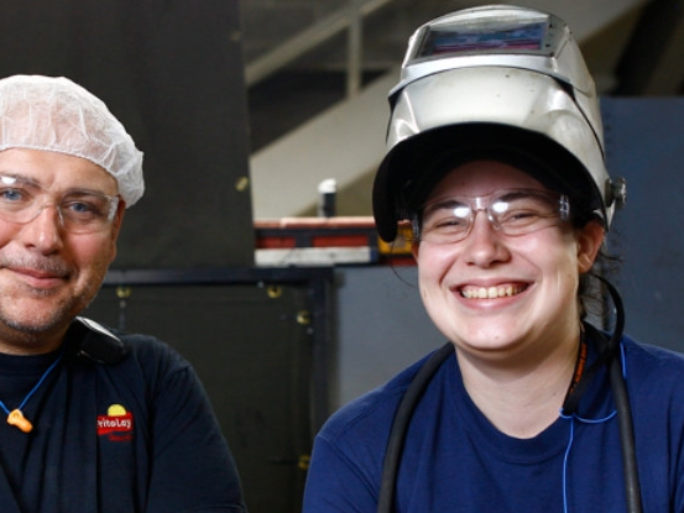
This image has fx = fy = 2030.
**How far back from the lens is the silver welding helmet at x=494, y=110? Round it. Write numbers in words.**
six feet

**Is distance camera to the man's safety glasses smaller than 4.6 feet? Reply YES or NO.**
NO

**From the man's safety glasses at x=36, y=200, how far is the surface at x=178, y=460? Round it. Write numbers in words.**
one foot

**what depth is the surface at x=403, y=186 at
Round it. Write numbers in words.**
six feet

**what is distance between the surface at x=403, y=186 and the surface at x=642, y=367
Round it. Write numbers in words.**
one foot

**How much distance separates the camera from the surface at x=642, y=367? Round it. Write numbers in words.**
six feet

